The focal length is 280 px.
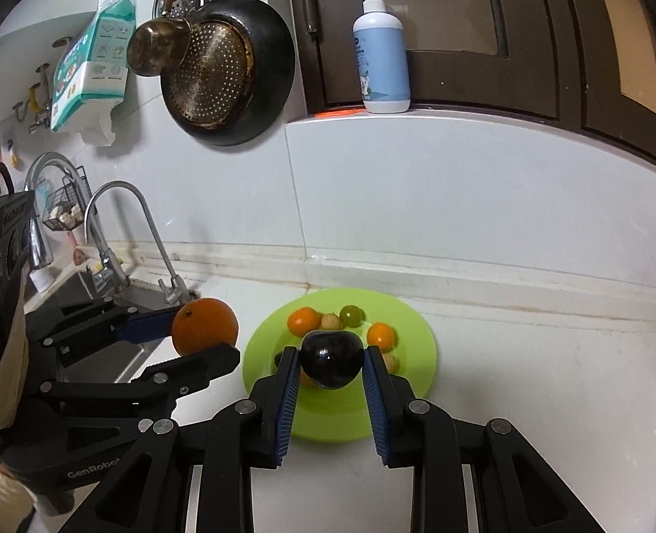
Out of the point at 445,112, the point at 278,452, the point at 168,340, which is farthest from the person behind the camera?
the point at 168,340

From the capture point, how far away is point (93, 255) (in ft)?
2.342

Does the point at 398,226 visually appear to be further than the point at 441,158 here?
Yes

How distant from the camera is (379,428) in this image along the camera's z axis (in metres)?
0.073

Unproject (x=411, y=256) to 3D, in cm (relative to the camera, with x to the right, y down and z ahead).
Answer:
(11.2, -1.4, 36.6)

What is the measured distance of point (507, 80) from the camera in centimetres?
24.3

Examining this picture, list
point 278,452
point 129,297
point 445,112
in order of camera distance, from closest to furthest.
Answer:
point 278,452 → point 445,112 → point 129,297

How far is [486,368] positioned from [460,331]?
0.064m

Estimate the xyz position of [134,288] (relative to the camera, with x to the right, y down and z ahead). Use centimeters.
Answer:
(-45.2, 4.6, 53.7)

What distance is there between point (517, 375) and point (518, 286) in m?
0.125

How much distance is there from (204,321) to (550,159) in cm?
36.7

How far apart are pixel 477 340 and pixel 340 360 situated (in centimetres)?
27.2

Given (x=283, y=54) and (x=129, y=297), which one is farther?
(x=129, y=297)

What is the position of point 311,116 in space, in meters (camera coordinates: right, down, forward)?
(-0.022, -0.203, 0.337)

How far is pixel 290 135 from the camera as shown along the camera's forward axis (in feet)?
1.069

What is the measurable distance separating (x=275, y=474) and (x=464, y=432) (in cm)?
21.3

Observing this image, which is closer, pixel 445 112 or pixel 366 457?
pixel 366 457

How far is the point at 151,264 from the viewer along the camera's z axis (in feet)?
1.873

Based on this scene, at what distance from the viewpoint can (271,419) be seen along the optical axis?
0.233ft

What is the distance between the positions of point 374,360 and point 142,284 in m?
0.622

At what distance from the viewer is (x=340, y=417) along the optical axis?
0.236 meters

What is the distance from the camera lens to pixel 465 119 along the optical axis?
0.248m

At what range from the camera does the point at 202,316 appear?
0.139m
